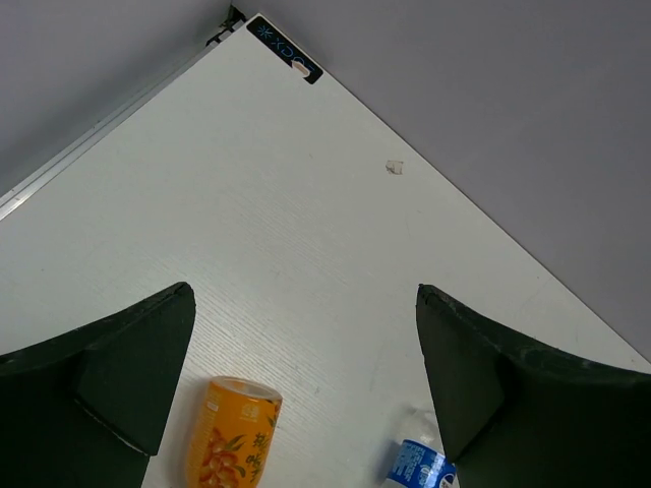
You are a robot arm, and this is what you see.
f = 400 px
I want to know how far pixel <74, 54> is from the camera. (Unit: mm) 345
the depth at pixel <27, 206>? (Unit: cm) 34.4
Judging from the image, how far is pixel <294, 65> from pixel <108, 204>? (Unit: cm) 29.5
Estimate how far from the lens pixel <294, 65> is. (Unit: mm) 516
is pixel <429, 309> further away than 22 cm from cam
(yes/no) No.
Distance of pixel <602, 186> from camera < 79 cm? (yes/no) Yes.
